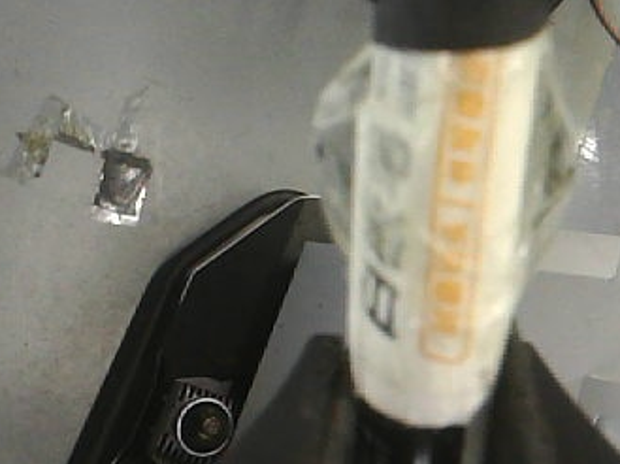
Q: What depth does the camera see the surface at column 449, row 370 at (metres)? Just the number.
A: 0.102
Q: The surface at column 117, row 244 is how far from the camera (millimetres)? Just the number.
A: 962
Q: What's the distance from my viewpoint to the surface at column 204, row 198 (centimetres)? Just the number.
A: 100.1
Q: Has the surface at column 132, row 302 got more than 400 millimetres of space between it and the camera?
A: yes
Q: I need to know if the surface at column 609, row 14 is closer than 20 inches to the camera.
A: no
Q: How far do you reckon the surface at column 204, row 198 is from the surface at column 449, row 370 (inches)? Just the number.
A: 35.8
